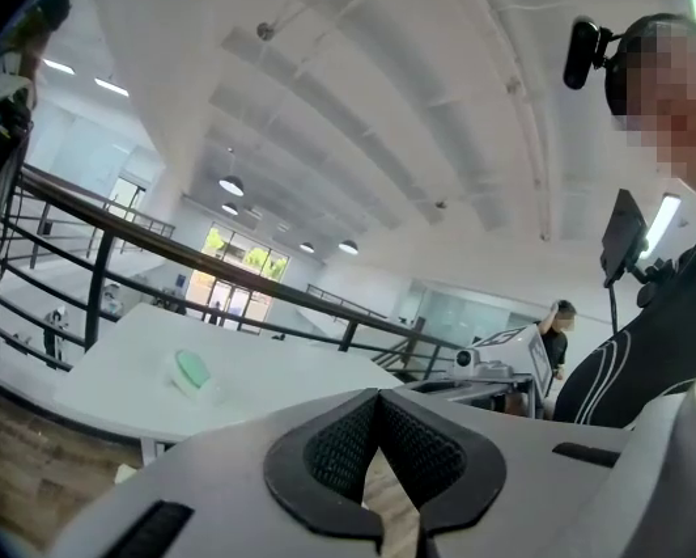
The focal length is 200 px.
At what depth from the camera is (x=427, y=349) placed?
14.942 ft

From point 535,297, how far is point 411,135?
3.678 m

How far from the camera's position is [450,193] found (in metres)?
3.542

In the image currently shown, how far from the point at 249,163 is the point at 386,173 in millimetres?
3430

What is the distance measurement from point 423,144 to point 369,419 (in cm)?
378.3

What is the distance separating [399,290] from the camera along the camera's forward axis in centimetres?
518.7

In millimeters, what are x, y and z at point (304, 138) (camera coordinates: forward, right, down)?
(3559, -925, -2802)

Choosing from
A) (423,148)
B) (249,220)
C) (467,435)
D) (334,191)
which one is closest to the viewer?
(467,435)

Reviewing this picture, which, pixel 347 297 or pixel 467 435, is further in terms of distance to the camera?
pixel 347 297

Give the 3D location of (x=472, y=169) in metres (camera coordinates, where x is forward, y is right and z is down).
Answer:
(2.646, 1.961, -1.827)

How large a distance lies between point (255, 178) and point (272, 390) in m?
5.905

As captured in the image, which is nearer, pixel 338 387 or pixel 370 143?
pixel 338 387

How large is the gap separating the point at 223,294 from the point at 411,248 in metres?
5.938

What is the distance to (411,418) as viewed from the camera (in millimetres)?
73

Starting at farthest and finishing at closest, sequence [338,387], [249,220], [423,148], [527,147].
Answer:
[249,220] → [423,148] → [527,147] → [338,387]

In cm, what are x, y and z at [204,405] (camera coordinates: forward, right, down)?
(33.0, -31.1, 25.6)

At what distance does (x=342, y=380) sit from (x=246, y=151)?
5.343 metres

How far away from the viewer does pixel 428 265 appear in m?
4.751

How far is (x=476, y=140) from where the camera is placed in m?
2.172

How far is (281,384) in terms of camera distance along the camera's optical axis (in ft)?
1.890

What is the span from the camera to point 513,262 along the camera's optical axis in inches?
128.83

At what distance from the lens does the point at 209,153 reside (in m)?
4.272

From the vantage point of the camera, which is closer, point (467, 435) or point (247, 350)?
point (467, 435)
